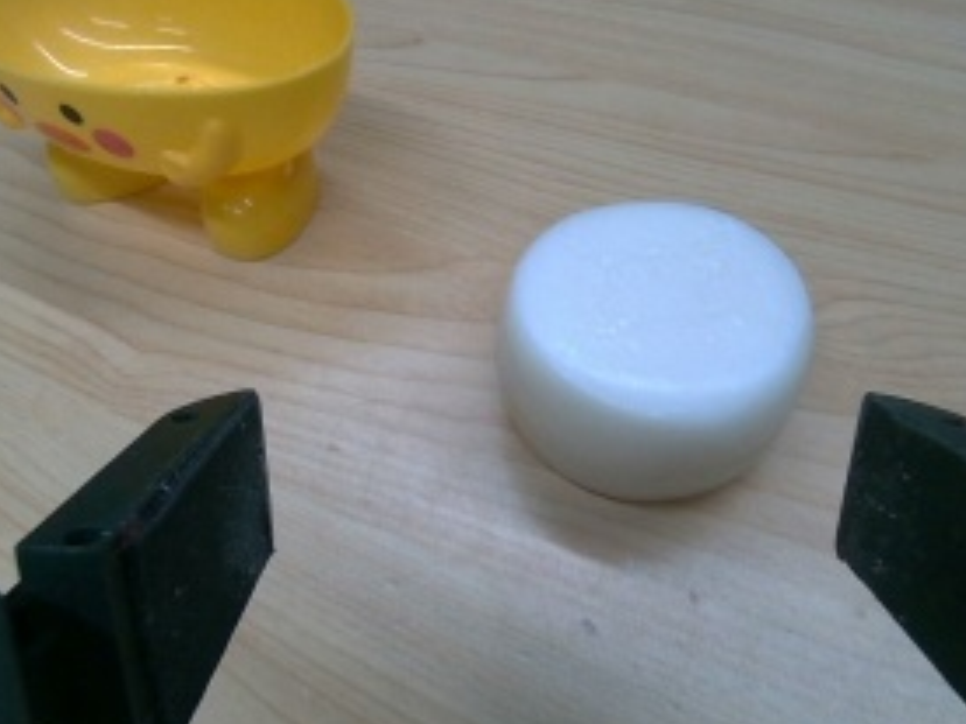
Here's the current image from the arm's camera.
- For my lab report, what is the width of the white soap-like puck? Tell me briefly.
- 6.1 cm, roughly.
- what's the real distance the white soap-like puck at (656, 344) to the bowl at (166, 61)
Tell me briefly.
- I get 17.9 cm.
